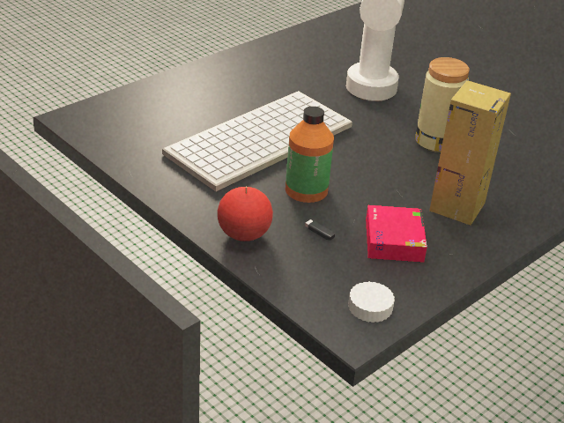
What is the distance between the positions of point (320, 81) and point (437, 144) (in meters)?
0.289

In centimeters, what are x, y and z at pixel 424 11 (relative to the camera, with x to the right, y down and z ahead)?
(30.1, -42.3, 197.2)

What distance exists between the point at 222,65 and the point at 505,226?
0.632 m

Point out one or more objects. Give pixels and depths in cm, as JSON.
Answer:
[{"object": "jar", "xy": [438, 100], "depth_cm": 147.0}, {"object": "box", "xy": [469, 151], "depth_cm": 131.0}]

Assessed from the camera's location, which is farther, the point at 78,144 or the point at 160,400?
the point at 78,144

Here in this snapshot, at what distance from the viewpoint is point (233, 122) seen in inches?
60.34

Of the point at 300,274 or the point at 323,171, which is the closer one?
the point at 300,274

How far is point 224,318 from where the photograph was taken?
2383mm

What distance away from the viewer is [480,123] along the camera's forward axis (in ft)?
4.198

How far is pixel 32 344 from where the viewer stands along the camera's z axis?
113.8 centimetres

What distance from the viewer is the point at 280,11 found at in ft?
12.737

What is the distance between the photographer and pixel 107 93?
5.303ft

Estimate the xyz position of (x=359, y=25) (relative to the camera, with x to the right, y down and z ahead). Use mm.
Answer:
(157, -380, 1901)

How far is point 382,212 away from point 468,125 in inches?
6.83

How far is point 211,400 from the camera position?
2160 millimetres

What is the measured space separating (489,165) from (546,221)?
13.6cm

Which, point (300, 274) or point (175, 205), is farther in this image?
point (175, 205)

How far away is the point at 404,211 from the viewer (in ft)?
4.414
